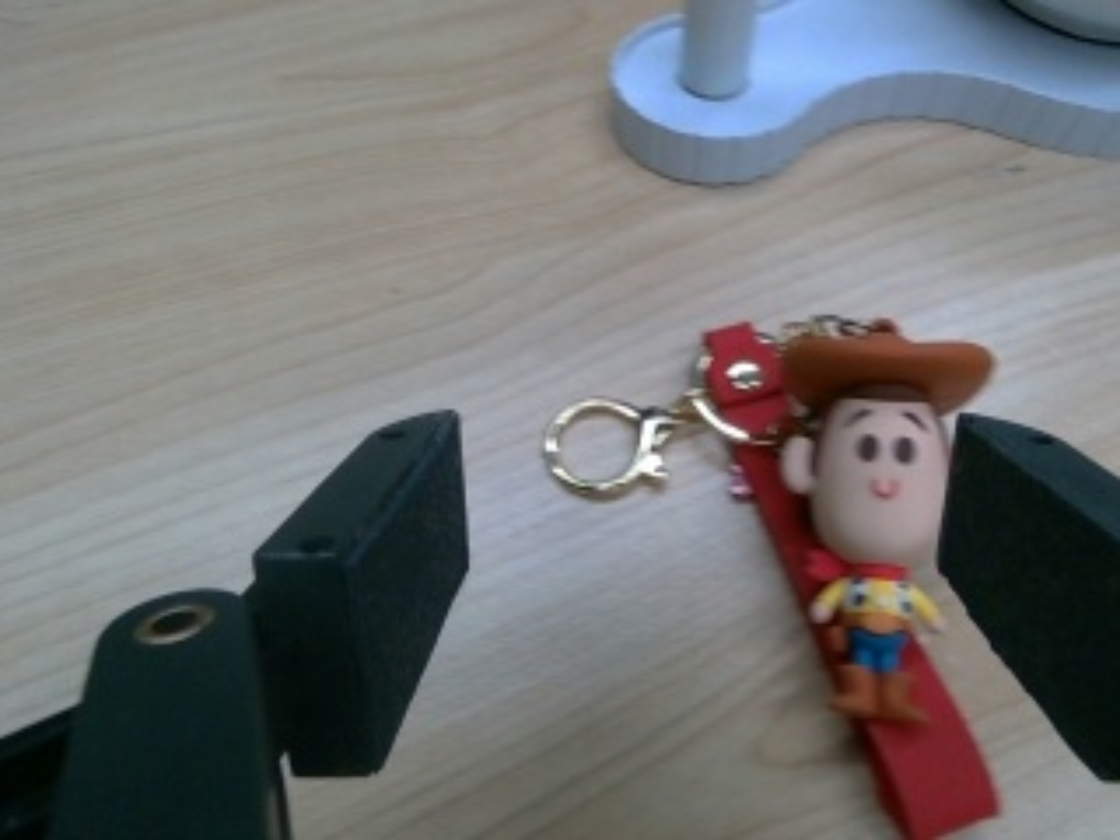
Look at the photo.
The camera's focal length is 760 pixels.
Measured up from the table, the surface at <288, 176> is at 0.000 m.
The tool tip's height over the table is 0.048 m.
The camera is 0.150 m above the table.
